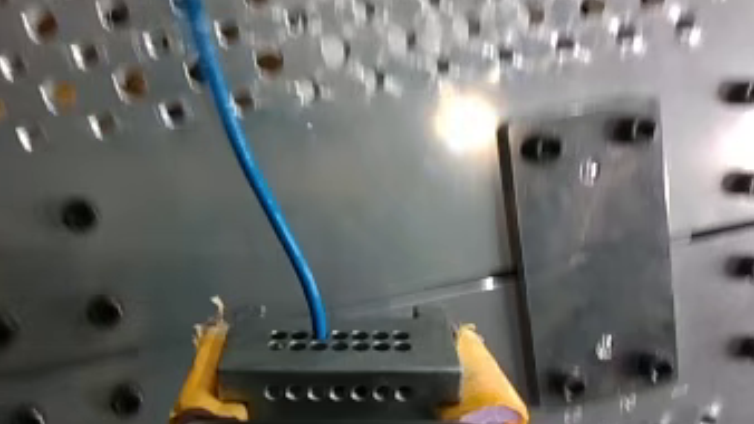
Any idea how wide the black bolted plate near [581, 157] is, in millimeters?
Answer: about 51 millimeters
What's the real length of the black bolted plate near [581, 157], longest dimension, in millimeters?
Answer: about 95 millimeters
